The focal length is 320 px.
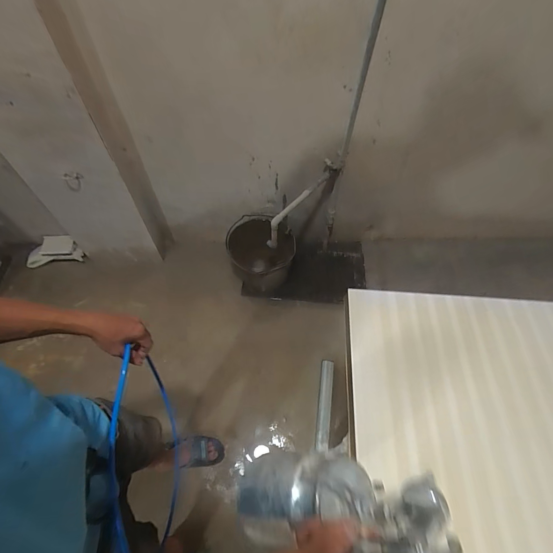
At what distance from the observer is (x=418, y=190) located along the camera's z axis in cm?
162.1

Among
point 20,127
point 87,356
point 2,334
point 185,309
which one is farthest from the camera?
point 185,309

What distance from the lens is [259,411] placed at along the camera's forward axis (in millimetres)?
1281

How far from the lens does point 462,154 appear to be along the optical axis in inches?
59.83

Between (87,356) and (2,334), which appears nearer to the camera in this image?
(2,334)

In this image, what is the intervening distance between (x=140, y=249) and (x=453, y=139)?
5.383 feet

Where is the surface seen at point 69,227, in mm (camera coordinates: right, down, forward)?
(-998, -235, 1518)

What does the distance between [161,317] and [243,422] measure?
73.2cm

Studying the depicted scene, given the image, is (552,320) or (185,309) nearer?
(552,320)

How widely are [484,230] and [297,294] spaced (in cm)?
113.6

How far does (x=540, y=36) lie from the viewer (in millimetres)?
1172

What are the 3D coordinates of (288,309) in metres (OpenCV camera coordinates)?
(0.059, 0.164, 1.573)

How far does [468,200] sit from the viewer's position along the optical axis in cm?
170.7

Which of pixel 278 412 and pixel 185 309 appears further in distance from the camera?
pixel 185 309

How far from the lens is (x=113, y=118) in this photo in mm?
1181

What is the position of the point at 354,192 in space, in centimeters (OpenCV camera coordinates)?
(38.6, -41.4, 155.6)

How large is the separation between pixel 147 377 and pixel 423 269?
1.620 meters

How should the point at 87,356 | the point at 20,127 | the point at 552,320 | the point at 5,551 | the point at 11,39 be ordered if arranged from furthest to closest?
the point at 87,356 → the point at 20,127 → the point at 11,39 → the point at 552,320 → the point at 5,551

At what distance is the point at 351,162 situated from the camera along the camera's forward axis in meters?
1.396

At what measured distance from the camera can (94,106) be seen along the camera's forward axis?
1160mm

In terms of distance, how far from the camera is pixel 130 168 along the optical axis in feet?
4.555

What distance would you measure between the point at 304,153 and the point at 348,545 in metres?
1.270

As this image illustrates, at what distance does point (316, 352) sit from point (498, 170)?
1.323 meters
